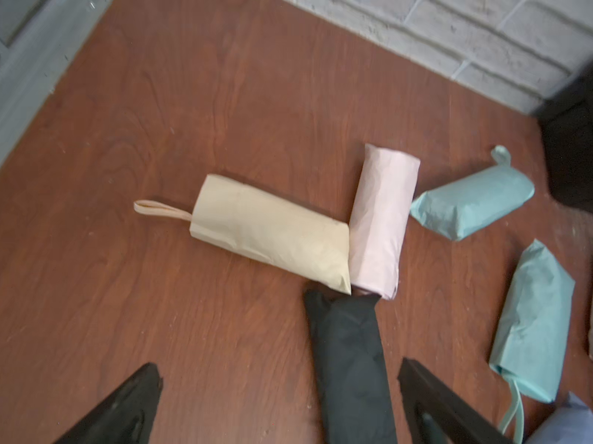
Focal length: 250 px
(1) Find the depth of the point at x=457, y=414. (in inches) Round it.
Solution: ~3 in
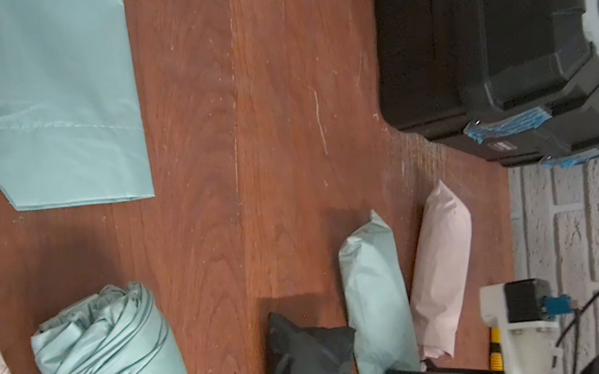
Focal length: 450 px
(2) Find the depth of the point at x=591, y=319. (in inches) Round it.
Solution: ~27 in
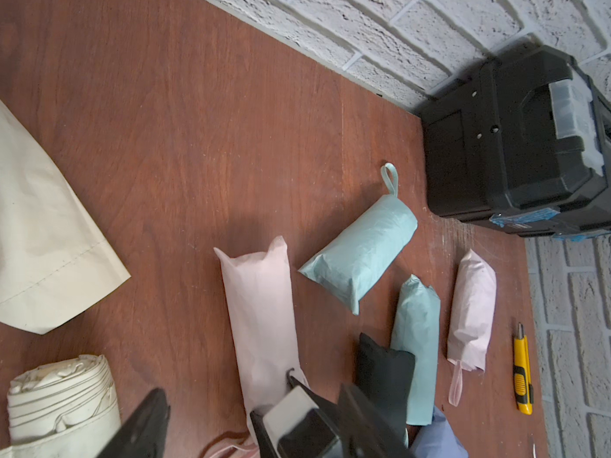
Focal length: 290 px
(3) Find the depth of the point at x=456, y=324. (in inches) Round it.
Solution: ~20 in
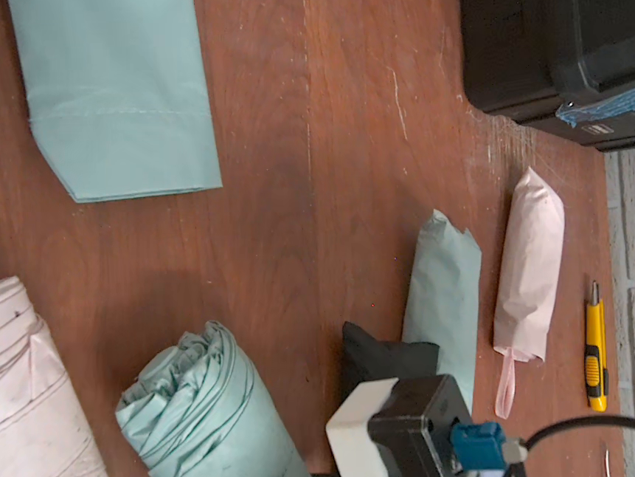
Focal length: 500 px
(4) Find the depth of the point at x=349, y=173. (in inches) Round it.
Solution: ~14 in
